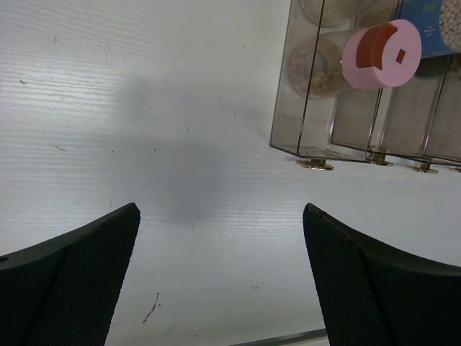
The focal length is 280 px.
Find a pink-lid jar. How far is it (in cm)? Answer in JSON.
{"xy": [378, 57], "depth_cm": 20.2}
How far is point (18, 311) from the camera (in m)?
0.066
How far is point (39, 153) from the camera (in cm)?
24.2
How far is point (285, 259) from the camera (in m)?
0.359
